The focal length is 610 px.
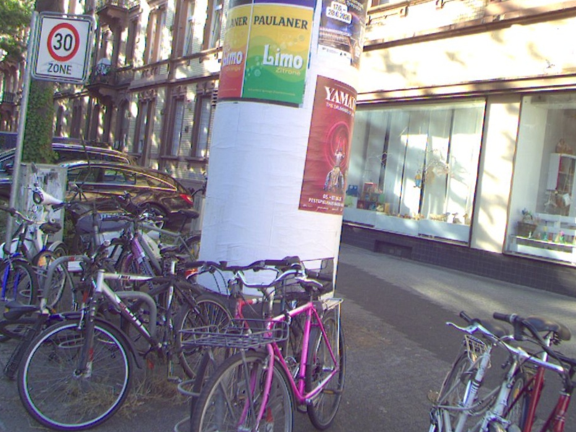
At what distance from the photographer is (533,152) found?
10636 millimetres

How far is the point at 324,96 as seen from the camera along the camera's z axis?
557 cm

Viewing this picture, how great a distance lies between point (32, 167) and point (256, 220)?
13.7 ft

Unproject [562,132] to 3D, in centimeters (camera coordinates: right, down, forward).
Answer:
(511, -149, 1104)

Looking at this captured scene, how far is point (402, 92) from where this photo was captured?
12544 mm

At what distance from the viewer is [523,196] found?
10.6 meters

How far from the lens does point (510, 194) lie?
10.4 m

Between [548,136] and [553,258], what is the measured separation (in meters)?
2.40

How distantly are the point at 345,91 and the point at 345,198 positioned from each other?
101cm

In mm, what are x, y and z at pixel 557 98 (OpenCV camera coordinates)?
(4959, -2071, 10899)

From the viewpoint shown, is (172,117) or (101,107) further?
(101,107)

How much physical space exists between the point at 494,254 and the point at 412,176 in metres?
3.13

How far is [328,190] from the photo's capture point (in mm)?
5709

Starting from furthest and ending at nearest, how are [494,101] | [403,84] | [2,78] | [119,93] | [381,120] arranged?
1. [2,78]
2. [119,93]
3. [381,120]
4. [403,84]
5. [494,101]

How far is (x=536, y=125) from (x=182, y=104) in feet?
51.9

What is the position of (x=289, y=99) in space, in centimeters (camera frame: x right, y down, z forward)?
(2, -103, 555)

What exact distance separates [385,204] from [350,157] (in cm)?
768

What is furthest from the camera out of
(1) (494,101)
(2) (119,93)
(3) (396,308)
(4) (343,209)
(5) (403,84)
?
(2) (119,93)

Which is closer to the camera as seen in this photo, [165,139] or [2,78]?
[165,139]

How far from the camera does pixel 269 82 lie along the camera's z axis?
5.55 metres

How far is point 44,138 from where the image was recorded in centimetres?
999

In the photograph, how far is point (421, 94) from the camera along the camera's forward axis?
476 inches

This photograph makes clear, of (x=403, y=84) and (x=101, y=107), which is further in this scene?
(x=101, y=107)
